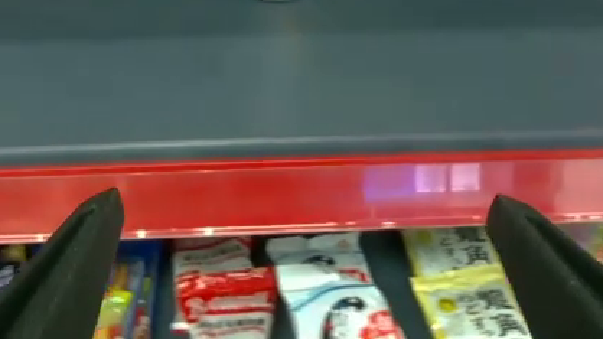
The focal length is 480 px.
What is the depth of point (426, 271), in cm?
63.0
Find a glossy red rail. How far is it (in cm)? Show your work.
Position in the image: (269, 196)
Opposite edges: (272, 160), (275, 231)
Size in pixels = √((275 − 272)² + (231 − 160)²) = 71 px
Actual size ≈ 3.5 cm
Distance = focal length × actual size ÷ size in pixels = 480 × 3.5 ÷ 71 = 23.7 cm
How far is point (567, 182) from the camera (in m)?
0.241
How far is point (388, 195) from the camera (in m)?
0.238
